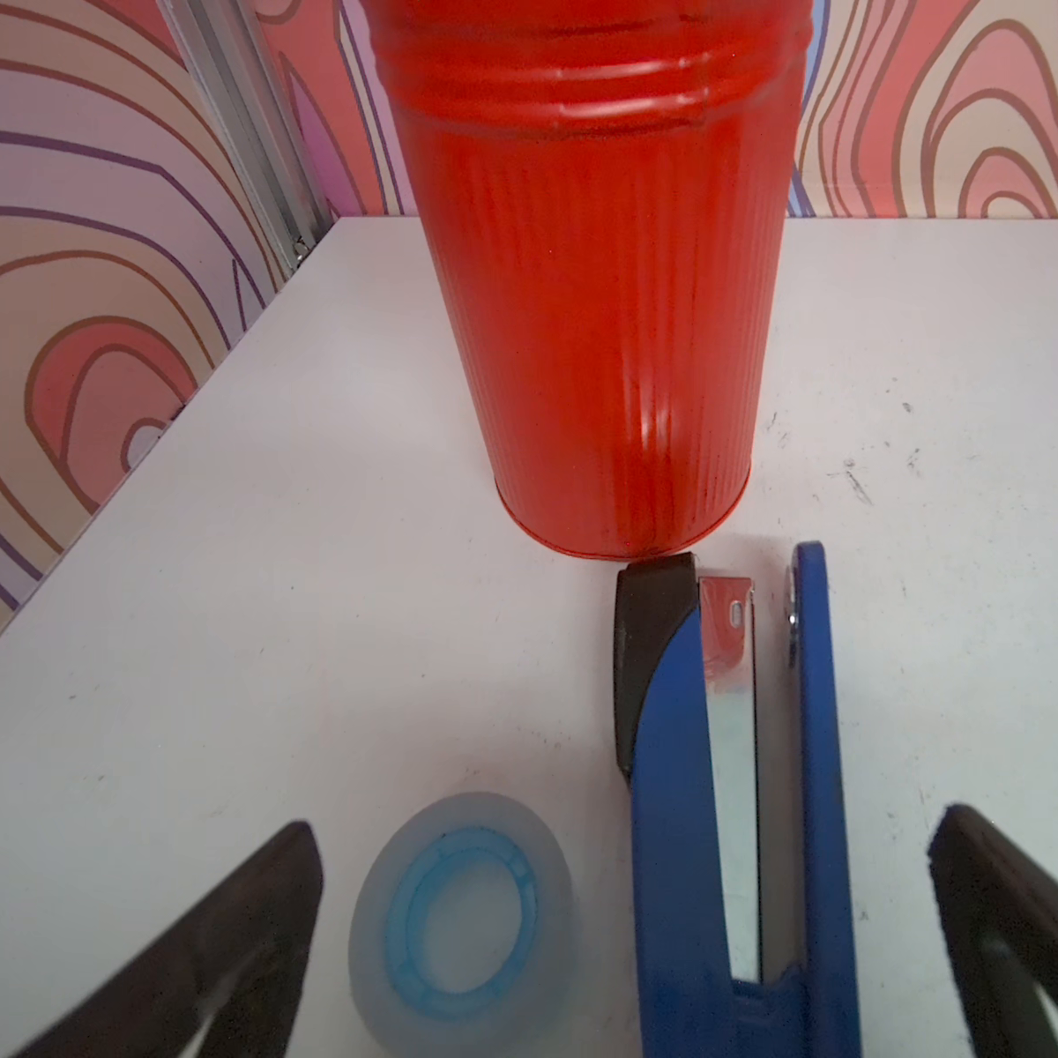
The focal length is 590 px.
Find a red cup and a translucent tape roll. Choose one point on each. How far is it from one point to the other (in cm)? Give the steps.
Red cup: at (598, 126), depth ≈ 11.4 cm
Translucent tape roll: at (463, 927), depth ≈ 14.5 cm
Offset in the image plane ≈ 16.8 cm
Depth offset = 14.5 - 11.4 = 3.1 cm
Total distance = √(offset in the image plane² + depth offset²) = √(16.8² + 3.1²) = 17.1 cm
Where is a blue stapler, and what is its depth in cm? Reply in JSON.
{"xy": [716, 1011], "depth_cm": 11.6}
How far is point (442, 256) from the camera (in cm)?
15.1
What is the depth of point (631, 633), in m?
0.167
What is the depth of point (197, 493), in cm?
25.0
